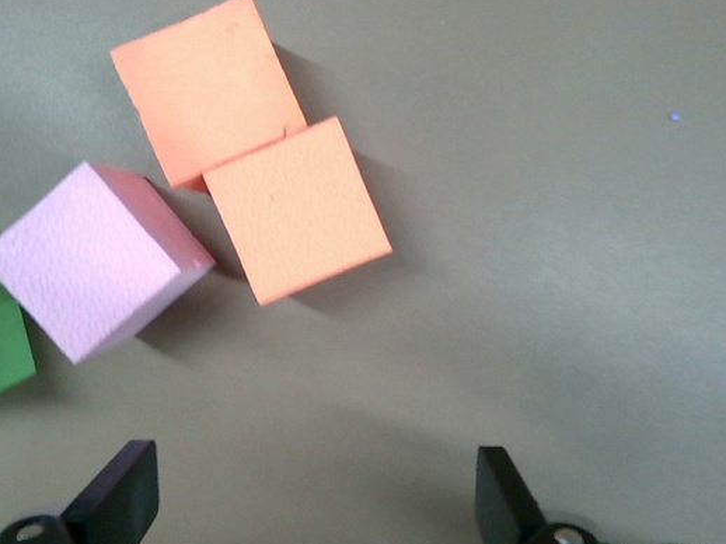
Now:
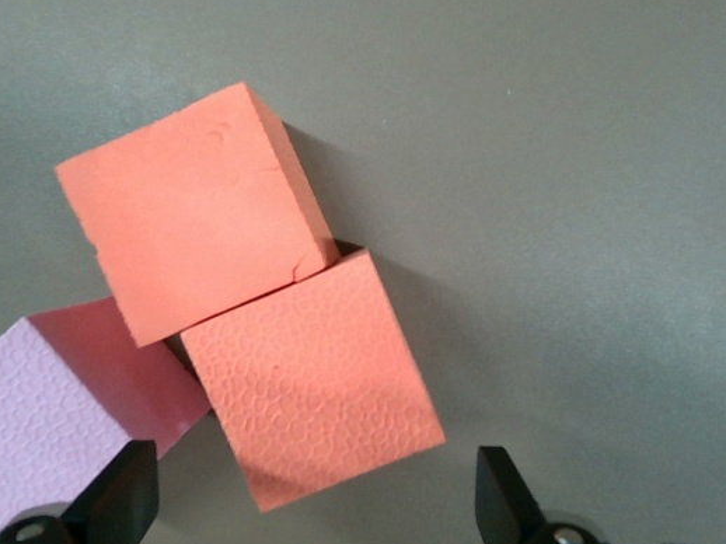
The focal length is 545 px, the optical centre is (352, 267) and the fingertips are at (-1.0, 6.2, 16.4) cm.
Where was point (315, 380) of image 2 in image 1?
[299, 205]
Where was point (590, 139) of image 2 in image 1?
[504, 58]
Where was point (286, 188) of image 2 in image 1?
[280, 70]
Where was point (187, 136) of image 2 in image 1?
[208, 31]
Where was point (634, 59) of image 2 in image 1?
out of view
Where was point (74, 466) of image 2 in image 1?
[122, 273]
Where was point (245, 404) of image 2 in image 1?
[249, 224]
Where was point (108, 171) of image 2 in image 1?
[150, 55]
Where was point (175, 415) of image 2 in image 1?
[191, 255]
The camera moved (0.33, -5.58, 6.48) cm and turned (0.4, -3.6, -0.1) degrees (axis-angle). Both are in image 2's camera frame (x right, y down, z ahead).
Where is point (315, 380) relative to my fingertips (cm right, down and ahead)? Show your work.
Match in image 1: (299, 205)
Lens distortion: small
With the camera's turn undone = (299, 205) rotated by (-0.4, 3.6, 0.1) degrees = (334, 209)
Parallax in y = 209 - 380 = -171 px
Pixels from centre = 209 - 267 = -58 px
Depth = (focal length · move down - pixels from centre · move ahead) / parallax = (545 · (-5.58) - (-58) · 6.48) / (-171) = (-3041.1 - (-375.84)) / (-171) = -2665.26 / (-171) = 15.6 cm
Right of the camera = (x - centre x) · depth / focal length = (315 - 352) · 15.6 / 545 = -1.1 cm
Down from the camera = (y - centre y) · depth / focal length = (380 - 267) · 15.6 / 545 = 3.2 cm
Offset = (right, down, depth) - fingertips = (-1.1, 3.2, 15.6) - (-1.0, 6.2, 16.4) = (-0.1, -3.0, -0.8) cm
Would the fingertips close on that exact spot? no
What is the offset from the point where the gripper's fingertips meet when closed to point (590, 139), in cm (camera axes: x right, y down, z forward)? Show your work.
Match in image 1: (504, 58)
Lens distortion: small
With the camera's turn undone = (504, 58) rotated by (-0.4, 3.6, 0.1) degrees = (542, 59)
Parallax in y = 59 - 139 = -80 px
Pixels from centre = 59 - 267 = -208 px
Depth = (focal length · move down - pixels from centre · move ahead) / parallax = (545 · (-5.58) - (-208) · 6.48) / (-80) = (-3041.1 - (-1347.84)) / (-80) = -1693.26 / (-80) = 21.2 cm
Right of the camera = (x - centre x) · depth / focal length = (590 - 352) · 21.2 / 545 = 9.3 cm
Down from the camera = (y - centre y) · depth / focal length = (139 - 267) · 21.2 / 545 = -5.0 cm
Offset = (right, down, depth) - fingertips = (9.3, -5.0, 21.2) - (-1.0, 6.2, 16.4) = (10.3, -11.2, 4.8) cm
Would the fingertips close on that exact spot? no
